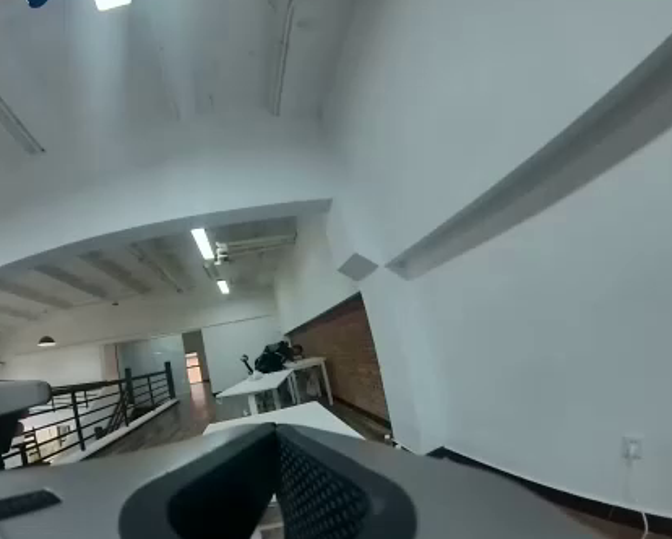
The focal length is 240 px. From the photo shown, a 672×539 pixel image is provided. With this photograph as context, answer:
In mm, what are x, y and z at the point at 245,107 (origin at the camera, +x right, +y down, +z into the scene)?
(-709, -1420, 1843)

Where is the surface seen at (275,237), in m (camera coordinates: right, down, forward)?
(-0.848, -0.461, 3.390)

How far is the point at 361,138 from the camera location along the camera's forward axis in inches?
63.61

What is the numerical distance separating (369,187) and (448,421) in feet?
5.27

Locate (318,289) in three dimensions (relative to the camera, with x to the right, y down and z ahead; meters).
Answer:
(-0.196, 0.237, 2.871)

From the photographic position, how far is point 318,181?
1899 mm

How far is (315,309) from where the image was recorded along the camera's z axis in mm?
3026

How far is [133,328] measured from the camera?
3572 mm

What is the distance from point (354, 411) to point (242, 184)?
105.63 inches

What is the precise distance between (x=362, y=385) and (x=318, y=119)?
2652 millimetres

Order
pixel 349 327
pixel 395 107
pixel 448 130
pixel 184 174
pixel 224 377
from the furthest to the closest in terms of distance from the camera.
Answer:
pixel 224 377
pixel 349 327
pixel 184 174
pixel 395 107
pixel 448 130

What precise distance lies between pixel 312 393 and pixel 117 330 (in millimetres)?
3907

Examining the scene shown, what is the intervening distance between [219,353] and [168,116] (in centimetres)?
407.5

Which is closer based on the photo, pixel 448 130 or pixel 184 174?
pixel 448 130

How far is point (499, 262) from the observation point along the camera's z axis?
109.0cm

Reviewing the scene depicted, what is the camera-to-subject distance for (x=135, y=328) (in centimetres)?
358.7

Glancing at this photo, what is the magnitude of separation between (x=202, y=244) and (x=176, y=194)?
1.48m

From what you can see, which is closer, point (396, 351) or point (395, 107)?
point (395, 107)

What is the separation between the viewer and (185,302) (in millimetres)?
4191

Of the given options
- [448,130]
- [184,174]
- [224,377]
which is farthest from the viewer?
[224,377]

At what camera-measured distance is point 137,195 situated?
1347mm

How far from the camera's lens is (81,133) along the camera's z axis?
1231 millimetres
